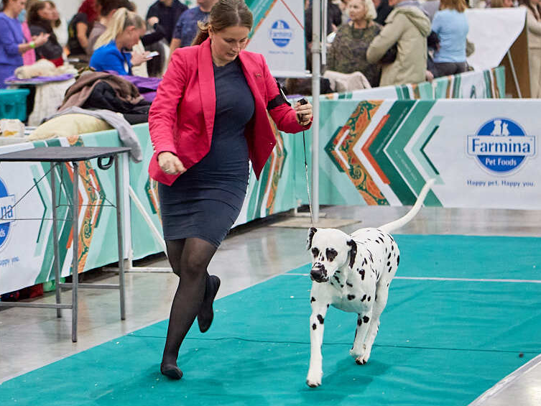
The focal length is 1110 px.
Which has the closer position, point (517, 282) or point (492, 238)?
point (517, 282)

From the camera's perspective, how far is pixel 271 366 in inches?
207

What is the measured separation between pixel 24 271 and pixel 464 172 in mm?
4027

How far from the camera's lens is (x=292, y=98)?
9602mm

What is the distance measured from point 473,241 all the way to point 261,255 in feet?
5.57

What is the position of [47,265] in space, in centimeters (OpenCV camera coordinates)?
(-142, 40, 704)

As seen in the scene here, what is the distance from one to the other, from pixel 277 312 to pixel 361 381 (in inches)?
60.9

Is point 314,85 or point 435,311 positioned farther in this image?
point 314,85

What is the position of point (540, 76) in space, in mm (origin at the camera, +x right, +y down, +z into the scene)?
(3990, -1867, 16394)

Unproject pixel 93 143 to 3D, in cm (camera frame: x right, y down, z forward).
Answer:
(-118, -40, 735)

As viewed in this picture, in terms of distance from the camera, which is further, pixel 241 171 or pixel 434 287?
pixel 434 287

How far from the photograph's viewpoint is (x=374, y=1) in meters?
17.8

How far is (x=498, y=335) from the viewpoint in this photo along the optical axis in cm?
577

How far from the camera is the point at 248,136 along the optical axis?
5.22m

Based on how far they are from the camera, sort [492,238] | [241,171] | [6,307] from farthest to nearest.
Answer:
[492,238]
[6,307]
[241,171]

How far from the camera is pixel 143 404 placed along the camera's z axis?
4689mm

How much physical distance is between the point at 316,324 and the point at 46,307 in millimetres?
1926

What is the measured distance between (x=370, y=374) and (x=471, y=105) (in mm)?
4521

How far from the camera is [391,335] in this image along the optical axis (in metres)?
5.82

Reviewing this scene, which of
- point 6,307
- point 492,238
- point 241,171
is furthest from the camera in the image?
point 492,238

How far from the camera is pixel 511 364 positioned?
5199mm

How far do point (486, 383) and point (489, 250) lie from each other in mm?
3444

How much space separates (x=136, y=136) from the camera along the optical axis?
25.6 ft
